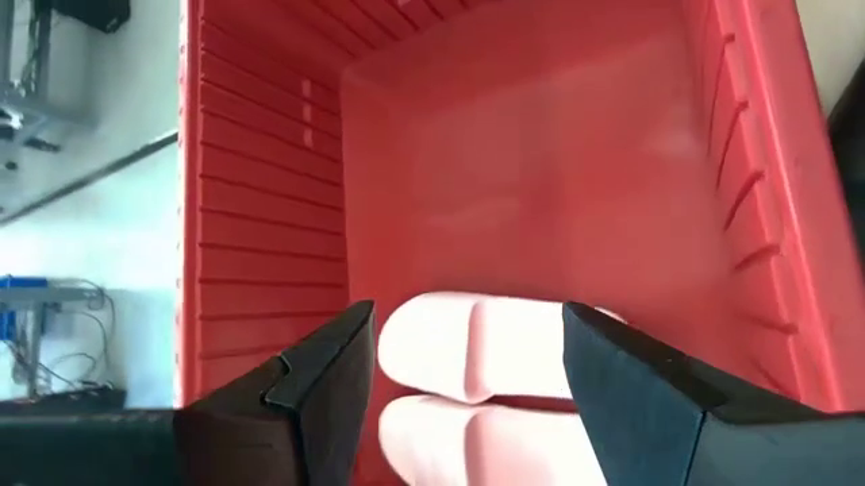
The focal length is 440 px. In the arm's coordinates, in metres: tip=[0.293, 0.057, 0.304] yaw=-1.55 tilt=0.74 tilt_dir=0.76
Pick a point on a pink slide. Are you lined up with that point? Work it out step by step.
Pink slide: at (469, 344)
Spot straight below the gripper: (640, 320)
Gap right in the image ~ -0.135 m
Gap up in the image ~ -0.020 m
Image right, in the arm's axes = (cos(yaw), sin(yaw)) = (cos(-1.55), sin(-1.55)) = (0.021, -1.000)
Image up, in the arm's axes = (-sin(yaw), cos(yaw)) = (1.000, 0.021)
Move = gap right * image right + gap up * image up = -0.135 * (0.021, -1.000) + (-0.020) * (1.000, 0.021) = (-0.023, 0.135) m
Goal = tip + move = (0.293, 0.057) + (-0.023, 0.135) = (0.270, 0.192) m
Length of the move = sqrt((-0.023)**2 + 0.135**2) = 0.137 m
Lined up (within 0.02 m)? 0.137 >= 0.02, so no
